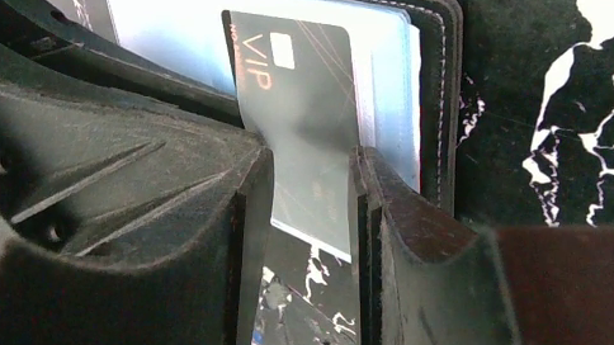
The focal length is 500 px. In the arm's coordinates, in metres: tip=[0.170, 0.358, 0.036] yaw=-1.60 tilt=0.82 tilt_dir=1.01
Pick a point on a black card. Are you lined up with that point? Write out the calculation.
Black card: pixel (292, 66)
Spot straight below the gripper: (335, 140)
Offset right in the image ≈ -0.017 m
Offset up in the image ≈ 0.022 m
Image right, in the arm's axes = (cos(yaw), sin(yaw)) = (cos(-1.60), sin(-1.60)) = (-0.029, -1.000)
Image up, in the arm's axes = (-sin(yaw), cos(yaw)) = (1.000, -0.029)
Move = offset right × image right + offset up × image up = -0.017 × (-0.029, -1.000) + 0.022 × (1.000, -0.029) = (0.022, 0.016) m
Goal = tip + move = (0.170, 0.358) + (0.022, 0.016) = (0.192, 0.374) m
Distance to move = √(0.022² + 0.016²) = 0.027 m
Lined up (within 0.02 m)? 0.027 ≥ 0.02, so no
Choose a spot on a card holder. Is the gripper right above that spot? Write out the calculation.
Card holder: pixel (435, 13)
Spot straight below the gripper: (335, 140)
Offset right in the image ≈ 0.026 m
Offset up in the image ≈ 0.047 m
Image right, in the arm's axes = (cos(yaw), sin(yaw)) = (cos(-1.60), sin(-1.60)) = (-0.029, -1.000)
Image up, in the arm's axes = (-sin(yaw), cos(yaw)) = (1.000, -0.029)
Move = offset right × image right + offset up × image up = 0.026 × (-0.029, -1.000) + 0.047 × (1.000, -0.029) = (0.046, -0.027) m
Goal = tip + move = (0.170, 0.358) + (0.046, -0.027) = (0.216, 0.331) m
Distance to move = √(0.046² + (-0.027)²) = 0.053 m
Lined up (within 0.02 m)? 0.053 ≥ 0.02, so no
